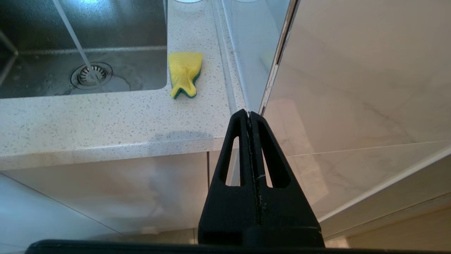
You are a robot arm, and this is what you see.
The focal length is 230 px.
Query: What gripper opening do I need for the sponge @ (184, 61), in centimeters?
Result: 4.8 centimeters
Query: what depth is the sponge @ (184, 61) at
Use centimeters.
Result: 38.6 centimeters
